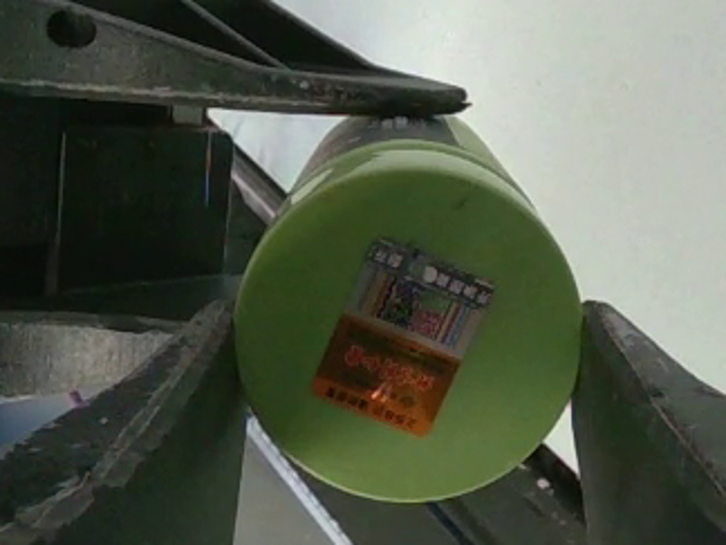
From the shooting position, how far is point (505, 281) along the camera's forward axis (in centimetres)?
13.1

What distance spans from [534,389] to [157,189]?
138mm

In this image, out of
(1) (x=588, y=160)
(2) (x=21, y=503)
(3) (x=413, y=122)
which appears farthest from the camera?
(1) (x=588, y=160)

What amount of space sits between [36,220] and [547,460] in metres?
0.33

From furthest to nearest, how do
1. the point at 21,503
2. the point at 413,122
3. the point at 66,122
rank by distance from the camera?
1. the point at 66,122
2. the point at 413,122
3. the point at 21,503

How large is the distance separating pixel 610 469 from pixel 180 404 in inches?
2.17

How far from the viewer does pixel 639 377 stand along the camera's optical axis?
109 mm

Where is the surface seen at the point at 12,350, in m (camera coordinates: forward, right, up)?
(0.211, -0.074, -0.016)

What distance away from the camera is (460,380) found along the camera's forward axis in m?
0.14

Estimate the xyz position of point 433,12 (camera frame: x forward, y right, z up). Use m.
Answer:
(0.537, 0.040, 0.148)

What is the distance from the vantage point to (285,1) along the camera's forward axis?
624 millimetres

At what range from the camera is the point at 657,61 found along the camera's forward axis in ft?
1.45

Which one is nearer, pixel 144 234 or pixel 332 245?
pixel 332 245

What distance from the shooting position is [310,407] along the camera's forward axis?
5.40 inches

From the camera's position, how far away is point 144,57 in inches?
7.76

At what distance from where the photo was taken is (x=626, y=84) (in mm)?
453

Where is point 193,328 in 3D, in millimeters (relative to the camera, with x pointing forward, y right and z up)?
(131, -22, -7)

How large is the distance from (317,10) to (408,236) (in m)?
0.50

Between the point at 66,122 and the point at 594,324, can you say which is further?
the point at 66,122

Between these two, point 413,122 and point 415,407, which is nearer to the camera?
point 415,407

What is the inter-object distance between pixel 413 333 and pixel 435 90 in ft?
0.26

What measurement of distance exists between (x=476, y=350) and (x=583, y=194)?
35.2cm

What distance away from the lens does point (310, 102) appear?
0.646ft
